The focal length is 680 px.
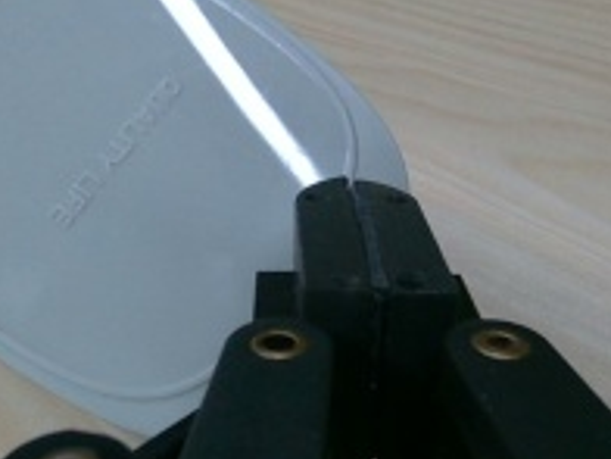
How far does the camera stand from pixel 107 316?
12.8 cm

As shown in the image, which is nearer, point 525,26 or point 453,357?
point 453,357

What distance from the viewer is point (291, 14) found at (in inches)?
12.86

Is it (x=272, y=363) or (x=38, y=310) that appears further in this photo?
(x=38, y=310)

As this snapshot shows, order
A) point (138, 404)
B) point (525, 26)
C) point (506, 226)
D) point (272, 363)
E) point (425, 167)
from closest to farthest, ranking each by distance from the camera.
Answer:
point (272, 363)
point (138, 404)
point (506, 226)
point (425, 167)
point (525, 26)

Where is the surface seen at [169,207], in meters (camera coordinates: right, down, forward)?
(-0.027, -0.004, 0.135)

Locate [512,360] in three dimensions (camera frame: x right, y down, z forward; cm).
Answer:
(2.2, 1.4, 7.2)

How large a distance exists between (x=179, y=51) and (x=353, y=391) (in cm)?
9.2

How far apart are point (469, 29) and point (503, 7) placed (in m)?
0.019

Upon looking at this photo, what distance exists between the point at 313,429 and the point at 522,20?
26.7cm

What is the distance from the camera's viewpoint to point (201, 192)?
0.136 metres

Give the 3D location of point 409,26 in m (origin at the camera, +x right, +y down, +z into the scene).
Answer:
(0.047, -0.091, 0.302)

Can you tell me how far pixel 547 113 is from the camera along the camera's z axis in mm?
259

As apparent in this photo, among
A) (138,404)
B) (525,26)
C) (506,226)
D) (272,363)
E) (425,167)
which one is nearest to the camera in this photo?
(272,363)

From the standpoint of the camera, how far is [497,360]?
7.2 cm

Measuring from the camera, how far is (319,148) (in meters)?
0.138

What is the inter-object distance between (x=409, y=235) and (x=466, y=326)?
0.019m

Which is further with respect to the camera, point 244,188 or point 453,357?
point 244,188

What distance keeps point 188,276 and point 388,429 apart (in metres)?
0.060

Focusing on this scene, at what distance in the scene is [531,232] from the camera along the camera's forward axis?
0.769 feet

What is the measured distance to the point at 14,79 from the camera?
5.59 inches

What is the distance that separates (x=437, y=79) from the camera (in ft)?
0.921

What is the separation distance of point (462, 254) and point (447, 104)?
70 millimetres
